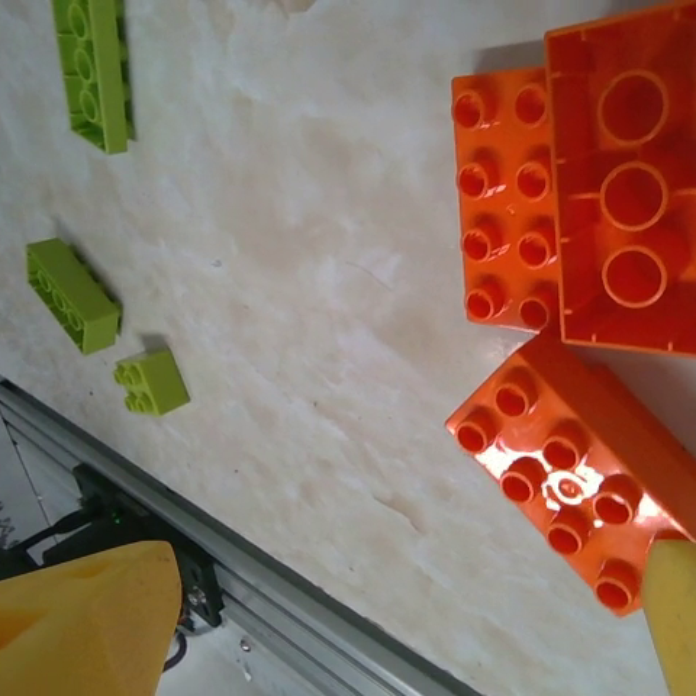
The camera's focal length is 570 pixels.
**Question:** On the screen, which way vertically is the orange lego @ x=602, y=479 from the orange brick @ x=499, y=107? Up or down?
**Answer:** down

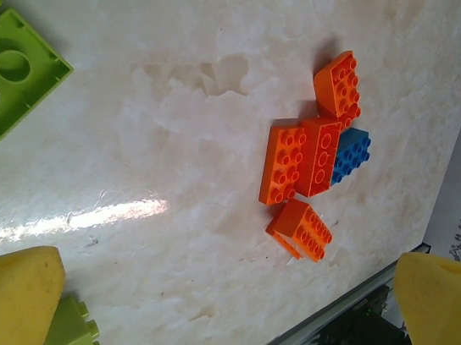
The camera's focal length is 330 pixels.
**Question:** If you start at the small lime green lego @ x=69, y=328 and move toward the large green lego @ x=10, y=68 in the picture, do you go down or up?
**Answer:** up

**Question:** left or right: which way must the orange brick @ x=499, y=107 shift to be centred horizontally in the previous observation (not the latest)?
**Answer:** left

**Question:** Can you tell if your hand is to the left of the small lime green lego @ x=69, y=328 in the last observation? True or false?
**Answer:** False

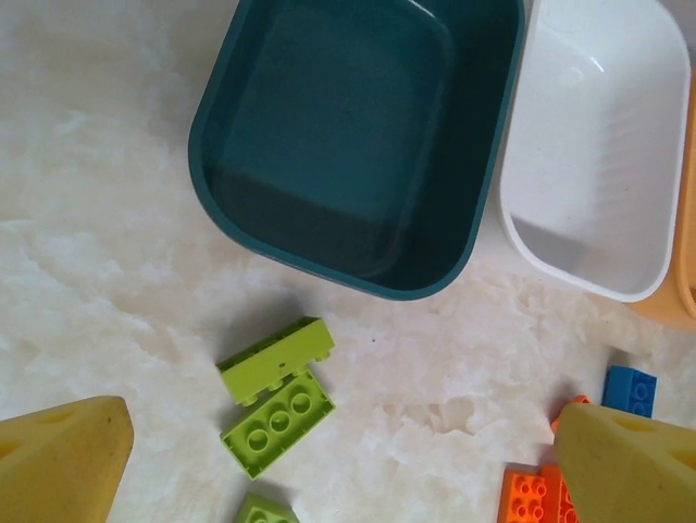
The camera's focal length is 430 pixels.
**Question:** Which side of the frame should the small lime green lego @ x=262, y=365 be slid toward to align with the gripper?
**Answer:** right

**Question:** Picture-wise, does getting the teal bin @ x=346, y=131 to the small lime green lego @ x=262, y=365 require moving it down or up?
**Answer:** down

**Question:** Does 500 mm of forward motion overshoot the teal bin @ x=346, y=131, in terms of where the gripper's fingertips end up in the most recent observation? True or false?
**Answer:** True

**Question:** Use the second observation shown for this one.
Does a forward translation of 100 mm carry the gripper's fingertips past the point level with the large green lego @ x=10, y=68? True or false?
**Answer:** True

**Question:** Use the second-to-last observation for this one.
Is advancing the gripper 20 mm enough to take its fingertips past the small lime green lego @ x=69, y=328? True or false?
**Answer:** False

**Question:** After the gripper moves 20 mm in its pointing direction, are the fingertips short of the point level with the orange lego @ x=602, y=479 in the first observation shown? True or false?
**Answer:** True

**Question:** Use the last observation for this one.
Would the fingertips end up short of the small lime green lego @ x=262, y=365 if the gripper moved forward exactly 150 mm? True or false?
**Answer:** False

